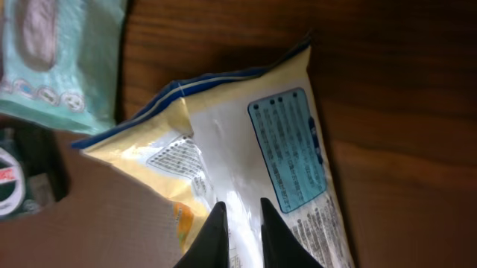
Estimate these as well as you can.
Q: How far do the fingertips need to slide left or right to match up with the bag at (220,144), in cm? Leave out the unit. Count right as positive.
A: -0.8
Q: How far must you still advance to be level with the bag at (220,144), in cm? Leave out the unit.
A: 3.4
